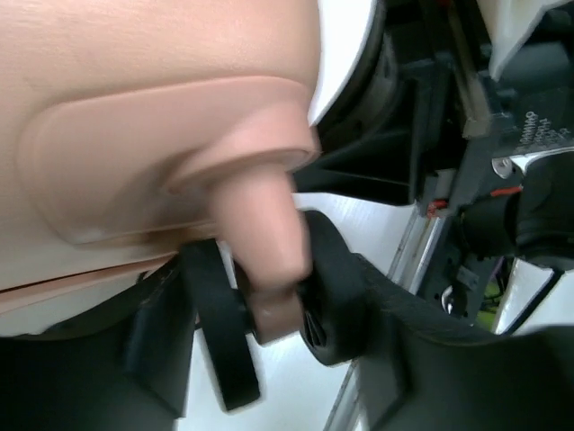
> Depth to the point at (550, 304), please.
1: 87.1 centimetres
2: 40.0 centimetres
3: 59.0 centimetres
2: 40.0 centimetres
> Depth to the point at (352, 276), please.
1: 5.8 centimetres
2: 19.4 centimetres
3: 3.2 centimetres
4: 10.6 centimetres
4: 10.6 centimetres
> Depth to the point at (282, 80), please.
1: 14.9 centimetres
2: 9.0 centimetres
2: 9.0 centimetres
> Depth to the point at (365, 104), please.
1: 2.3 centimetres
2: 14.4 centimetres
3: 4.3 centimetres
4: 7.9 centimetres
2: 14.4 centimetres
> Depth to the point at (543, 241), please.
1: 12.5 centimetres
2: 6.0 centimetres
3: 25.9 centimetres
3: 25.9 centimetres
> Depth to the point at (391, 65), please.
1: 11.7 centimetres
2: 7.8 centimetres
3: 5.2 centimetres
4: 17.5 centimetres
1: 11.7 centimetres
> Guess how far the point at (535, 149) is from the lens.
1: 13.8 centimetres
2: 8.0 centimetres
1: 13.8 centimetres
